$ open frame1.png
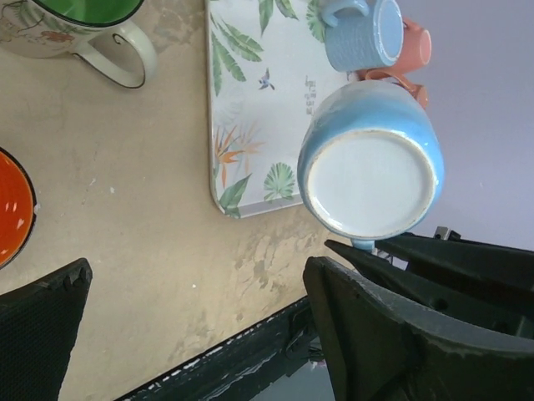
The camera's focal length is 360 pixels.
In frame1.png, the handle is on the left.
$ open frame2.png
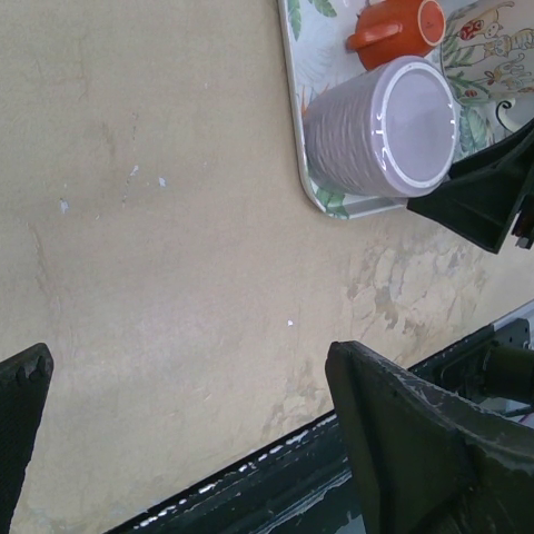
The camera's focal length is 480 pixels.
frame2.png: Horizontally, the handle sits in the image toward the right.
